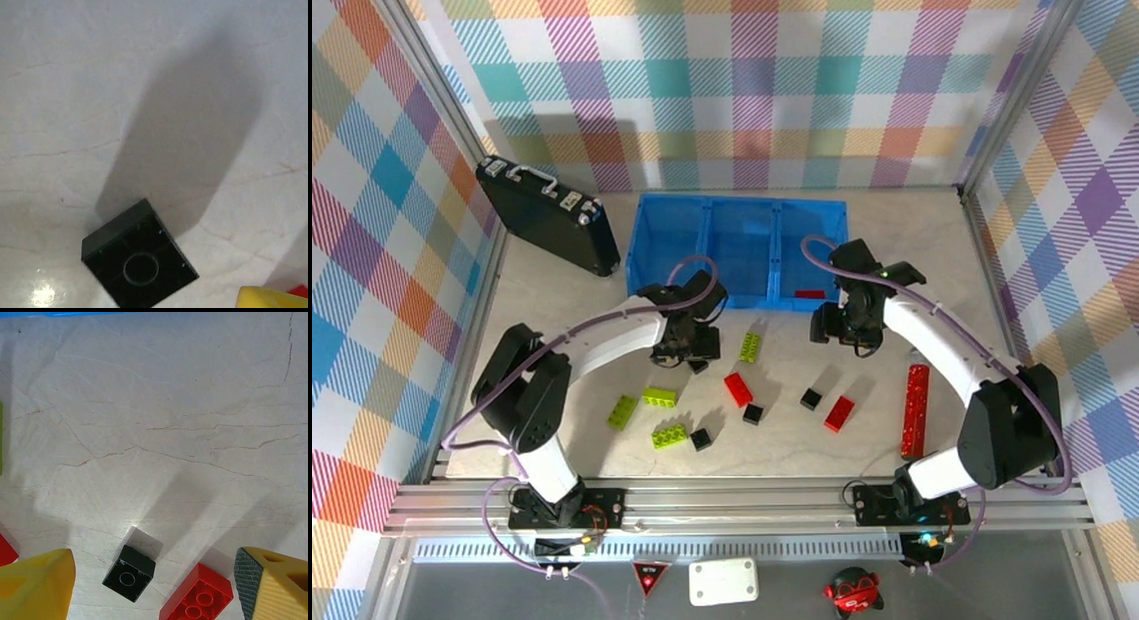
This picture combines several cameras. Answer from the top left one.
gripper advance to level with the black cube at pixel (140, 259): 3 centimeters.
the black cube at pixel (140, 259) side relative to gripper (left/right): Right.
